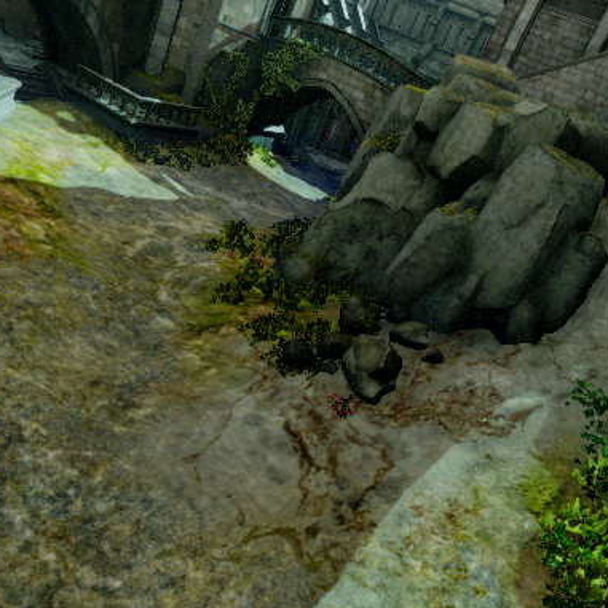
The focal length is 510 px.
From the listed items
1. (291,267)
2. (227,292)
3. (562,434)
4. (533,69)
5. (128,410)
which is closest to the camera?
(562,434)

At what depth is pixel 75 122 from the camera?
20.2 meters

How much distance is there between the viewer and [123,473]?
314 inches

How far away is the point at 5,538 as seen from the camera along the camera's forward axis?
256 inches

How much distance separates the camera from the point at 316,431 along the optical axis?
8832 mm

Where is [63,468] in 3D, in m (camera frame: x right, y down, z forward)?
(-3.33, 2.24, 7.63)

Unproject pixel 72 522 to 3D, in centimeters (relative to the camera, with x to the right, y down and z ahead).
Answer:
(-291, 274, 703)

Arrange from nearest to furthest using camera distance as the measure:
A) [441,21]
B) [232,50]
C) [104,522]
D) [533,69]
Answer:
[104,522], [533,69], [232,50], [441,21]

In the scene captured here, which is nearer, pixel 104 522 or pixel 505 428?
pixel 104 522

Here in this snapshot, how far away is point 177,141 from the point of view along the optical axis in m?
23.1

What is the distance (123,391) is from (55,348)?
1464 mm

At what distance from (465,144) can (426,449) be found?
7262 millimetres

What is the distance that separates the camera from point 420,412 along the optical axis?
352 inches

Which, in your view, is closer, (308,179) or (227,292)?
(227,292)

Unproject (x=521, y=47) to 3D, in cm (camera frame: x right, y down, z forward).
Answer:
(1007, -1191, 2196)

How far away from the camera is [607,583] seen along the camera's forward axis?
6.73 m

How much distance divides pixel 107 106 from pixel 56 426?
16.7 meters

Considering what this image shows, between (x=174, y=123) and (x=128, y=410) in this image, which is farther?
(x=174, y=123)

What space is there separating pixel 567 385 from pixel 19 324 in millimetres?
9753

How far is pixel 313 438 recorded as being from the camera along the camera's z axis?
28.6 ft

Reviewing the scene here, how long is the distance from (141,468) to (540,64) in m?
23.5

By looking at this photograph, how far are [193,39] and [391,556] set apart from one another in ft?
78.8

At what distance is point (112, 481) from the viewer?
785cm
